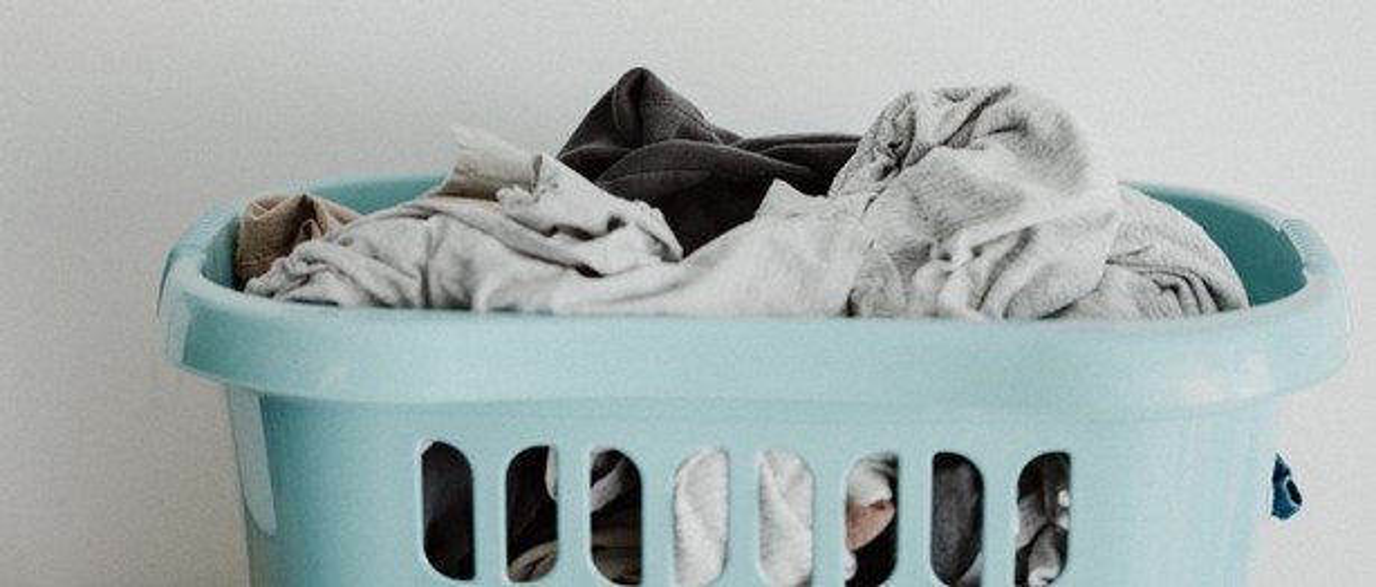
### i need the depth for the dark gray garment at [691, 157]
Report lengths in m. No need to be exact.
About 1.54m.

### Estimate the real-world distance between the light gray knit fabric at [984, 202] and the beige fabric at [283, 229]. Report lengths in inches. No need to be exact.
About 15in.

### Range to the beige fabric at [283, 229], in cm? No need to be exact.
About 158cm.

